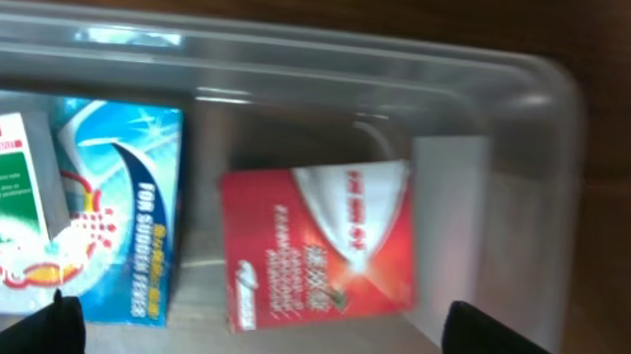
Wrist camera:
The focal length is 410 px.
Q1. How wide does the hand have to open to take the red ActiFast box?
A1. about 8.5 centimeters

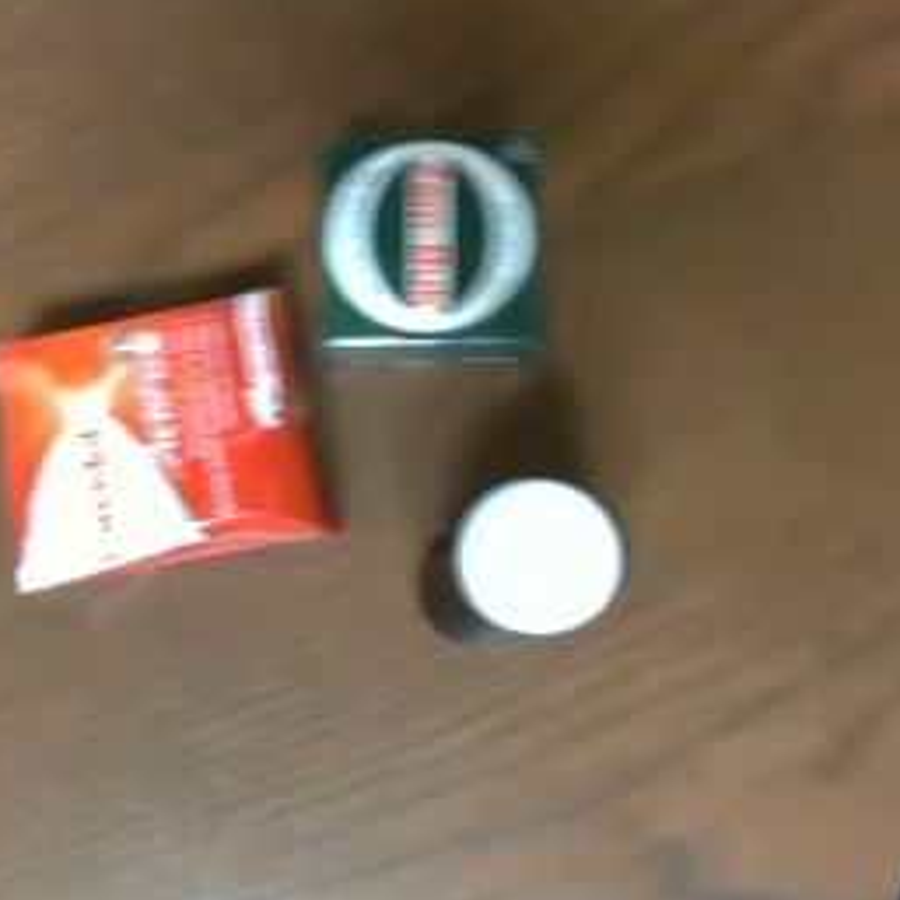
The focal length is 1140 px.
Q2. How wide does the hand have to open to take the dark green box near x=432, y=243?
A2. about 6.1 centimeters

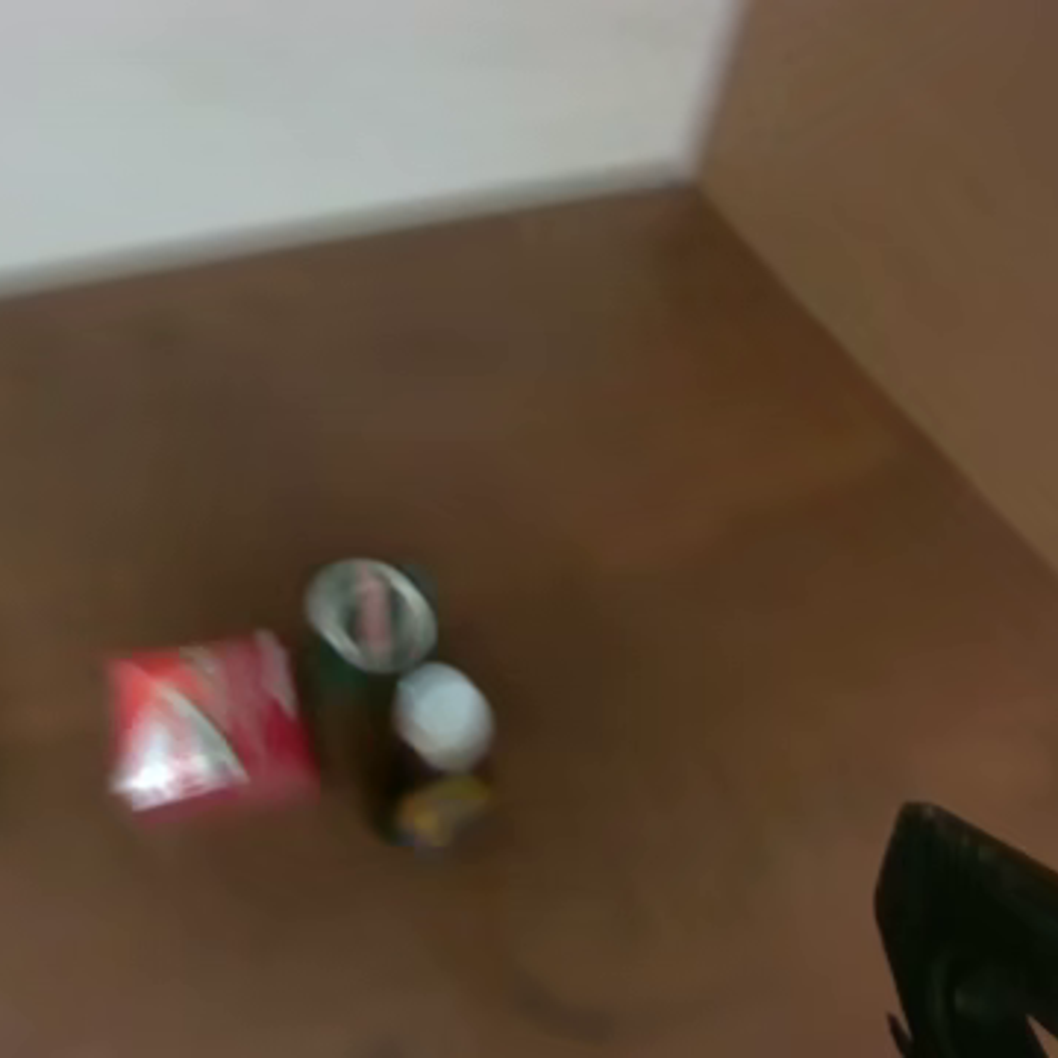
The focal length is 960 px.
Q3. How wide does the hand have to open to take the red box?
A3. about 8.4 centimeters

